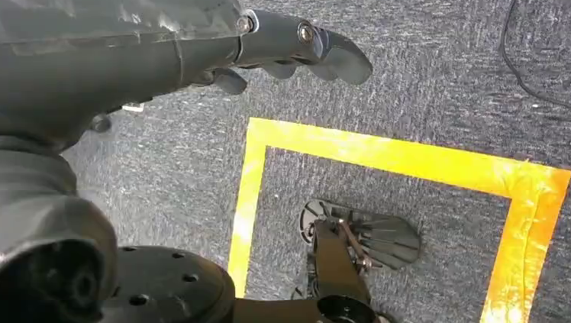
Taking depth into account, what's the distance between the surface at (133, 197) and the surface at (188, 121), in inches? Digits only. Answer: 13.3
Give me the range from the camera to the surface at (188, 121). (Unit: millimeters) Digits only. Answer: 875
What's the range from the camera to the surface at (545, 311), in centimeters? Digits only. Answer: 46.8
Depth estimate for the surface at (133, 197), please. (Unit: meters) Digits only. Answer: 1.021
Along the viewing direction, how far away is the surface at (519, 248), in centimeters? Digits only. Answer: 48.5
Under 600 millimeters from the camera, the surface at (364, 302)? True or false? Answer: True.
